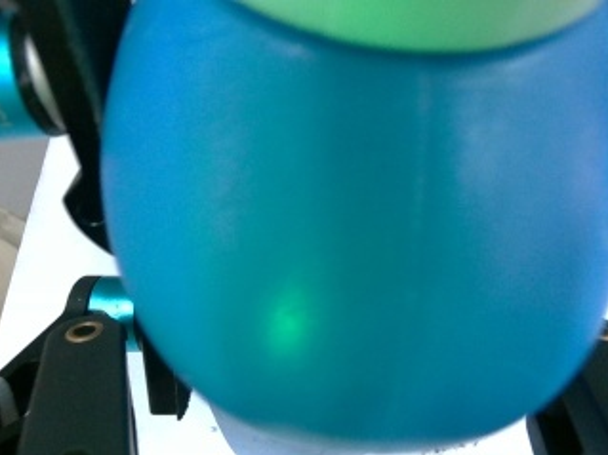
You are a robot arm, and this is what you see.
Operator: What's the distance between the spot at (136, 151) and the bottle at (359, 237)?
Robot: 2.8 cm
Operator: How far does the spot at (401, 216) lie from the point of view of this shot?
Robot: 4.4 cm
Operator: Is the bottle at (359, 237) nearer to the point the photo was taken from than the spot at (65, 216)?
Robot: yes
